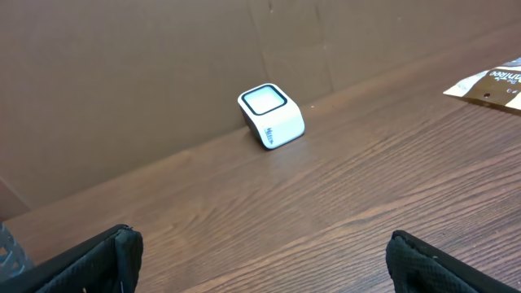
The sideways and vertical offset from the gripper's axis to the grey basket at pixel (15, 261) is 27.4 centimeters left and 17.1 centimeters down.
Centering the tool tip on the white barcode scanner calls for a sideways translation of 1.9 centimeters right.
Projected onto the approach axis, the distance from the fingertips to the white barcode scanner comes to 39.1 centimeters.
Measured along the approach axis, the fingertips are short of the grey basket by 13.5 centimeters.
